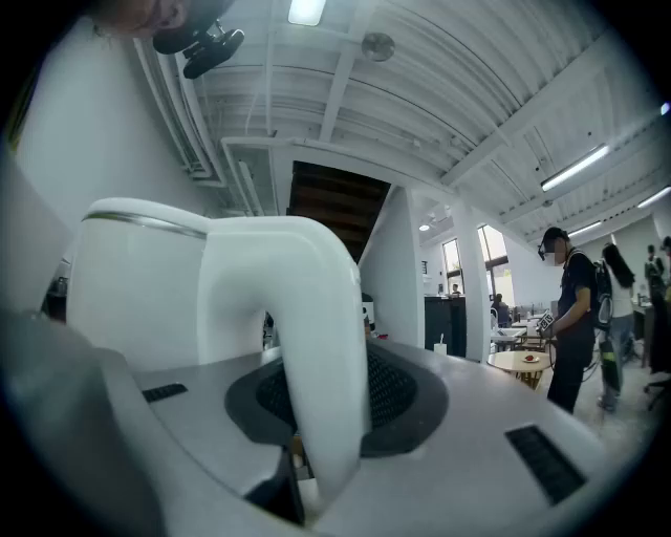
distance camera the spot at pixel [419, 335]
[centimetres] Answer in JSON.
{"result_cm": 142.5}

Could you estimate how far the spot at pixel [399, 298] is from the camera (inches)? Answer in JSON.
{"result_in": 70.5}

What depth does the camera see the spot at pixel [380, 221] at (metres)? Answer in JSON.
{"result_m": 2.485}

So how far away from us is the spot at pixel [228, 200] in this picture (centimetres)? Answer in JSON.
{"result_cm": 243.8}

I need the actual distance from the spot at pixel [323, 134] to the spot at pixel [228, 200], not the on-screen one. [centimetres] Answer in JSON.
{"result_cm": 216.2}

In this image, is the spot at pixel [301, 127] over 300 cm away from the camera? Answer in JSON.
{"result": false}

